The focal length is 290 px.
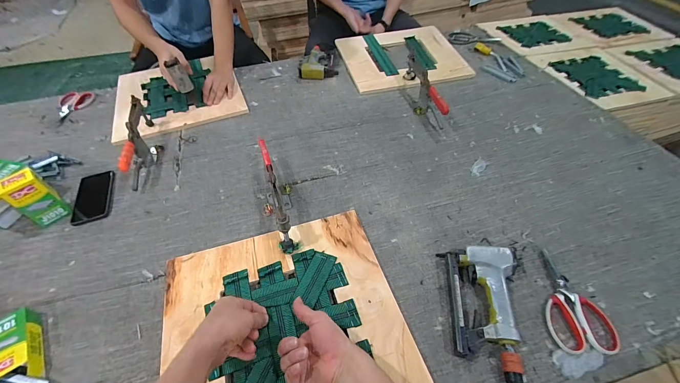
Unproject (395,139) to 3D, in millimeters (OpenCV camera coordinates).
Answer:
(157, -150, 831)

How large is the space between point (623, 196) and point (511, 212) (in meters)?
0.26

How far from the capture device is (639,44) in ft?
4.62

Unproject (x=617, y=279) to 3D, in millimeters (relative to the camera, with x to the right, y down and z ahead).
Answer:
(524, 166, 549)

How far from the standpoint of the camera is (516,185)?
2.290 ft

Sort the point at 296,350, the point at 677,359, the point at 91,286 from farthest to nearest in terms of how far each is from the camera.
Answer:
the point at 677,359 > the point at 91,286 > the point at 296,350

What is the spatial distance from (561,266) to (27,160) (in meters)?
1.32

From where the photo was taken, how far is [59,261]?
61.7cm

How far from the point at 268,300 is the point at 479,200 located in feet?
1.66

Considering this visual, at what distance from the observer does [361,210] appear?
0.67m

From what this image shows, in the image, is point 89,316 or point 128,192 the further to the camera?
point 128,192

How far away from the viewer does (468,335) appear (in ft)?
1.57

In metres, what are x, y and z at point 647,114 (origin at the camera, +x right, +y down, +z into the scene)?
(1.229, -0.308, 1.161)

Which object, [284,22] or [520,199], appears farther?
[284,22]

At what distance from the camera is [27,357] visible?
0.47m

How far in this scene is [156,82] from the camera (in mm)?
1041

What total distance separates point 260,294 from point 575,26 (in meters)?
1.97

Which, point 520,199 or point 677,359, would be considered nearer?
point 520,199

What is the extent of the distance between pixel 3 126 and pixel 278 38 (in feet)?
4.61

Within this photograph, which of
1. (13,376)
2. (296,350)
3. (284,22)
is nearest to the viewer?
(296,350)

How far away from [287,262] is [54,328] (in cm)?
43.1

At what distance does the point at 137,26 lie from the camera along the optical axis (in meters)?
0.93

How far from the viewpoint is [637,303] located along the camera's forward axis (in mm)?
515
